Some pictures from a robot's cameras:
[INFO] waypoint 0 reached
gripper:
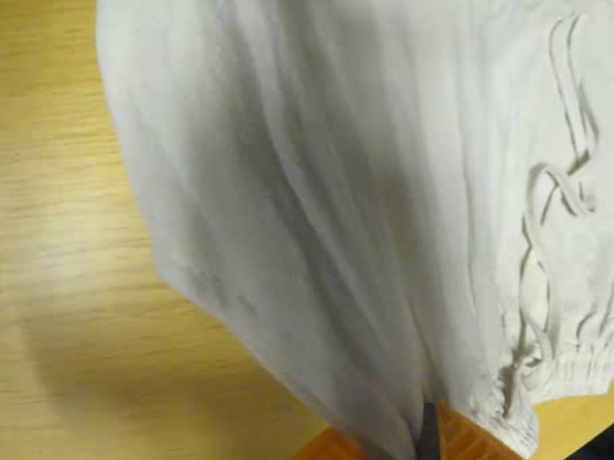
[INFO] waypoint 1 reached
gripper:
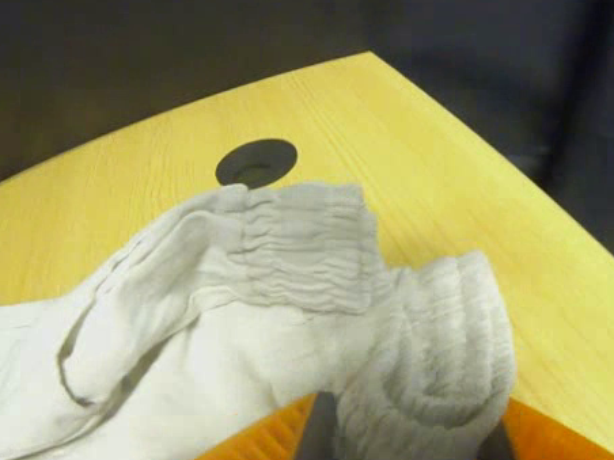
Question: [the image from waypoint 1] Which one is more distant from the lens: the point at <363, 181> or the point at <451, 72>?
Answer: Probably the point at <451, 72>.

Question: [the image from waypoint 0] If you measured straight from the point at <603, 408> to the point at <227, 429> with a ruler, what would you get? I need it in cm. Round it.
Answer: That's roughly 30 cm.

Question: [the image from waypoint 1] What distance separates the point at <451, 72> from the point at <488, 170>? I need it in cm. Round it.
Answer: That's roughly 20 cm.

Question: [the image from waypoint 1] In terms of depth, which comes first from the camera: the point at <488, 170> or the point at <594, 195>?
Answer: the point at <488, 170>

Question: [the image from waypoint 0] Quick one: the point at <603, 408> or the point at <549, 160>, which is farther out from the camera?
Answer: The point at <603, 408> is the farther one.

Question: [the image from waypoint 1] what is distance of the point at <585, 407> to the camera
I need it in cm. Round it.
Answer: I'd estimate 12 cm.

